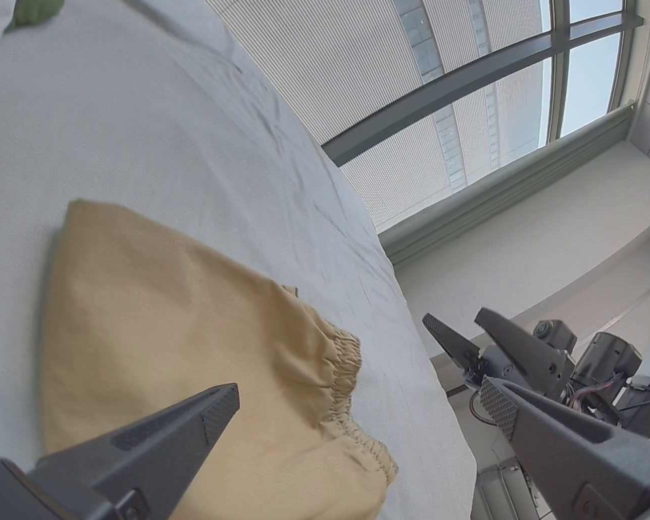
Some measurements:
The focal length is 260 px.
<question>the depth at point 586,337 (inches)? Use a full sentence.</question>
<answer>The z-distance from the camera to point 586,337 is 60.6 inches.</answer>
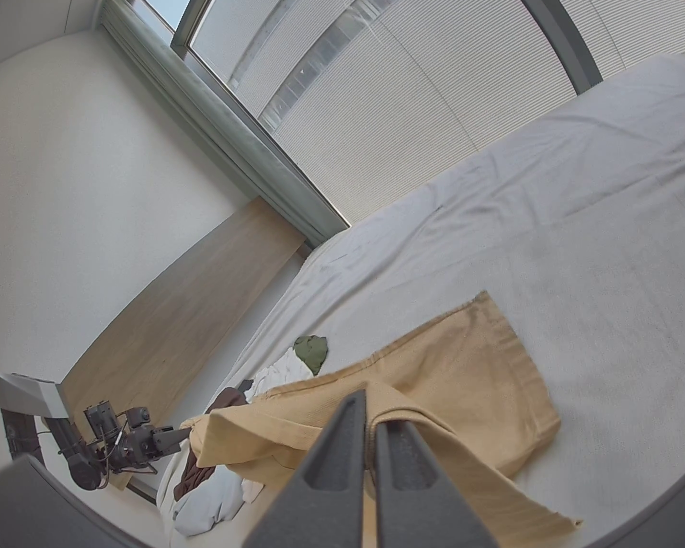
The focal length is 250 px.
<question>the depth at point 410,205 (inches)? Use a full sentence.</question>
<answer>The z-distance from the camera to point 410,205 is 35.0 inches.</answer>
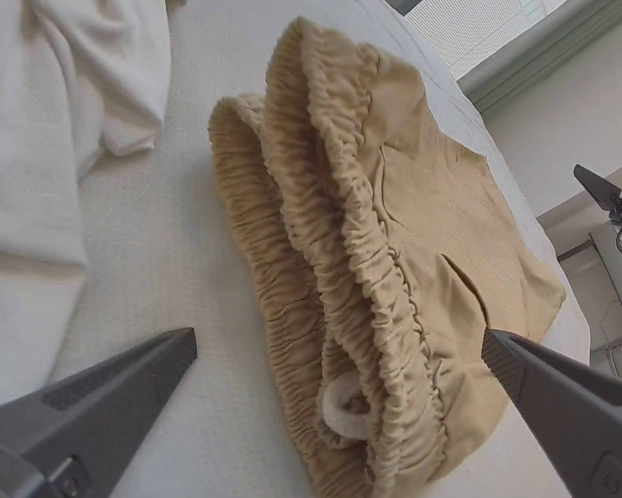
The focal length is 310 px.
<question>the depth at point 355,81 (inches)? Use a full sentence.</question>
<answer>The z-distance from the camera to point 355,81 is 3.3 inches.</answer>
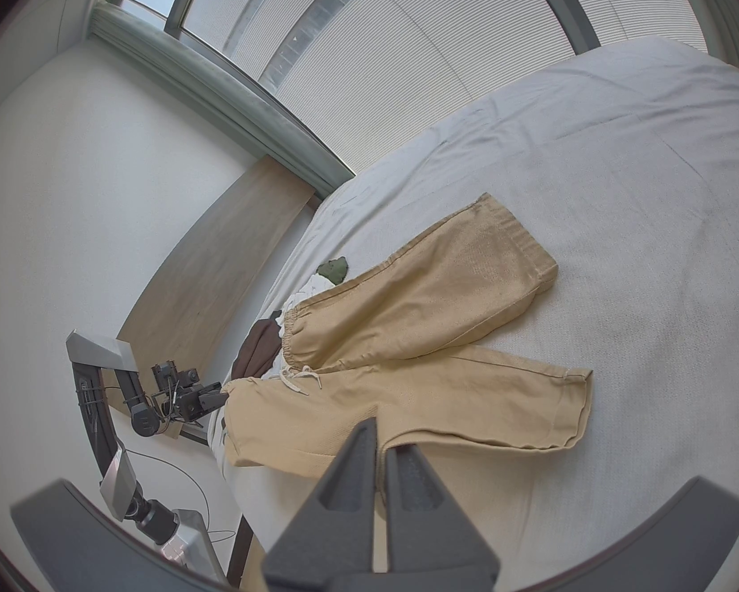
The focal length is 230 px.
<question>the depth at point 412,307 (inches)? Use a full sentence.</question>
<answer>The z-distance from the camera to point 412,307 is 12.5 inches.</answer>
